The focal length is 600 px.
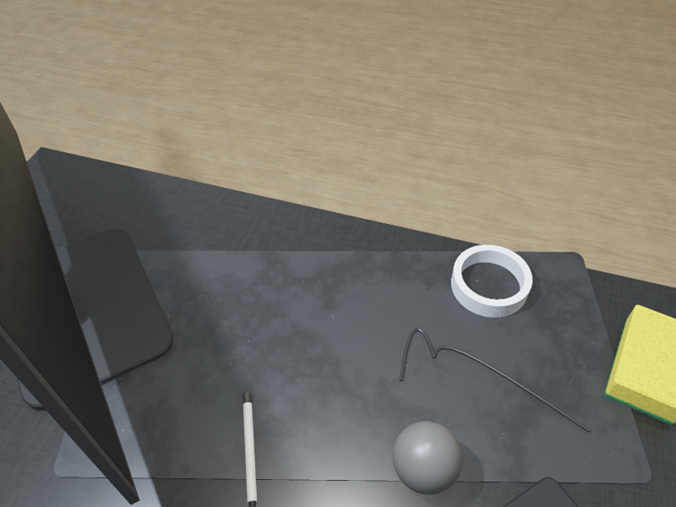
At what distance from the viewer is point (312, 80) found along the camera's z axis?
2225mm

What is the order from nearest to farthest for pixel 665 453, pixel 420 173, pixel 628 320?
pixel 665 453, pixel 628 320, pixel 420 173

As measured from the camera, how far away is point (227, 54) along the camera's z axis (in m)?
2.346

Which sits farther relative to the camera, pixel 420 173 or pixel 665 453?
pixel 420 173

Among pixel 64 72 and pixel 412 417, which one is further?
pixel 64 72

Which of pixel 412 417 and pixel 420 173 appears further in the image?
pixel 420 173

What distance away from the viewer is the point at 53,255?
644 mm

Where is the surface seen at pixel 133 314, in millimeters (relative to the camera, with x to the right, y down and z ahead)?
(-244, 73, 711)

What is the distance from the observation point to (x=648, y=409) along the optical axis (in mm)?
623

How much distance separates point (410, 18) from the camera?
2501 millimetres

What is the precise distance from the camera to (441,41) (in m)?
2.381

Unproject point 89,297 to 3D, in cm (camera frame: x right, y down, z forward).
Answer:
(-30.2, 5.4, 72.8)

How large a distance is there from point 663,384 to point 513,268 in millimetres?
212

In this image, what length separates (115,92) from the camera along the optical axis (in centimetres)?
219.5

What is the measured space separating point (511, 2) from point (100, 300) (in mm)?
2399

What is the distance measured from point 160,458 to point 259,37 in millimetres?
2116

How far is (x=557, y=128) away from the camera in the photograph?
6.643 feet

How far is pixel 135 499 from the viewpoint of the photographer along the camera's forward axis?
1.660 ft

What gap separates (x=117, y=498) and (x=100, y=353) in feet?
0.543

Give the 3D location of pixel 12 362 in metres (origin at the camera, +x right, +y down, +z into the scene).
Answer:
(-0.177, 0.059, 0.325)

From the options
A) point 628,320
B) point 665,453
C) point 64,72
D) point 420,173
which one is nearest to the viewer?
point 665,453

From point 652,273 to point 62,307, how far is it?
1547 millimetres

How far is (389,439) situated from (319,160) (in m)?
1.414
